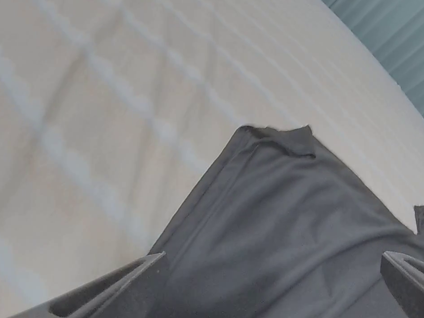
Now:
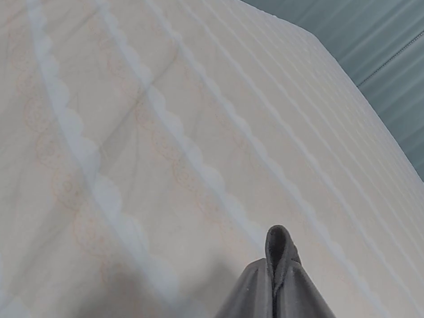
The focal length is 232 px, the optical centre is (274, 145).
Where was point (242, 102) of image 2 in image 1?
[257, 17]
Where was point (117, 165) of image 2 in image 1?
[221, 40]
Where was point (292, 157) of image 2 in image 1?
[291, 45]
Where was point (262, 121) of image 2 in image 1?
[270, 26]
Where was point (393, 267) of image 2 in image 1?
[366, 112]
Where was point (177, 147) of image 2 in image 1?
[240, 35]
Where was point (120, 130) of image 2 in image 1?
[215, 28]
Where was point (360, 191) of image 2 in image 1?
[337, 69]
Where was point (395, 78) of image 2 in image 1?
out of view
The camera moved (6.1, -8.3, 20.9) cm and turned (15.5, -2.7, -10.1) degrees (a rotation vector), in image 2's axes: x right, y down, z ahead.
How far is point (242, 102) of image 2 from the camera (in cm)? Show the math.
Same point in image 1: (257, 17)
Lens distortion: too large to triangulate
Depth by eye ≈ 27.3 cm
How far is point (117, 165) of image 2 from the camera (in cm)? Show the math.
Same point in image 1: (221, 40)
Lens distortion: too large to triangulate
Depth by eye ≈ 13.1 cm
